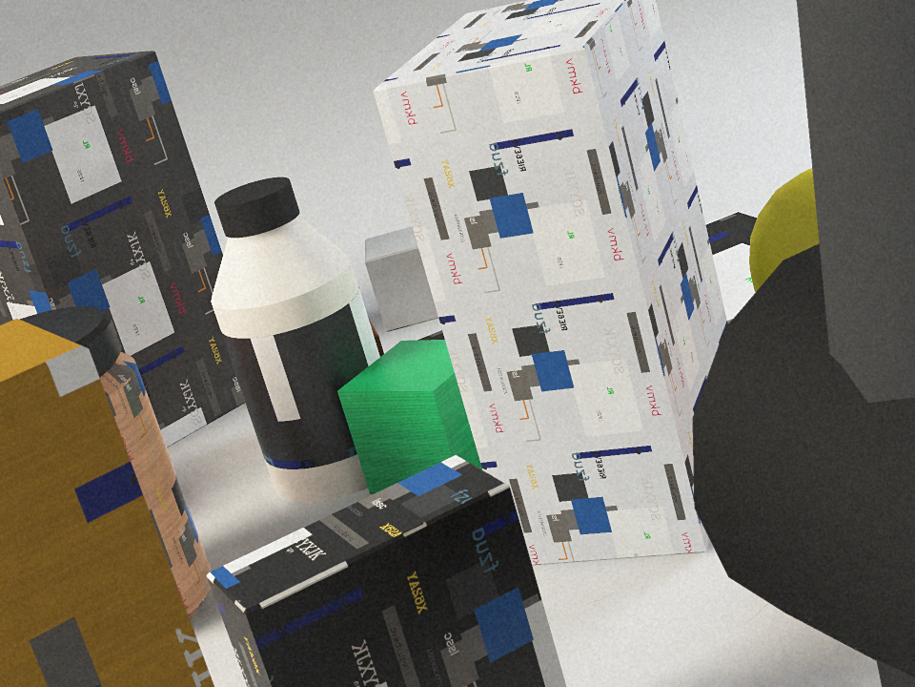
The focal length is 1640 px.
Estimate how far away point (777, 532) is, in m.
0.287
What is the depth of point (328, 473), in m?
0.635
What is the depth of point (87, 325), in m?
0.548
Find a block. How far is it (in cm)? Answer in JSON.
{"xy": [399, 280], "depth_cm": 79.3}
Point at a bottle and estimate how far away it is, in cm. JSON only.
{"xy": [292, 339], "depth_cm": 61.5}
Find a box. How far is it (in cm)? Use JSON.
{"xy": [115, 226], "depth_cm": 70.9}
